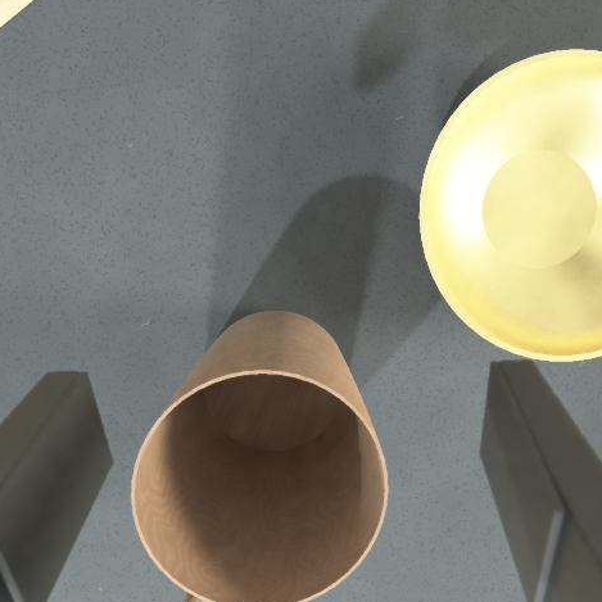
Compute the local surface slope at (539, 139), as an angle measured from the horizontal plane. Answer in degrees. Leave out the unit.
27

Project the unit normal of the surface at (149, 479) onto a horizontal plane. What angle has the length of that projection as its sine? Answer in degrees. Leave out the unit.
89

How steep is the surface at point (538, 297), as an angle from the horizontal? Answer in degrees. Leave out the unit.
30

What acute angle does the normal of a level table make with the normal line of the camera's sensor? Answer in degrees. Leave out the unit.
11

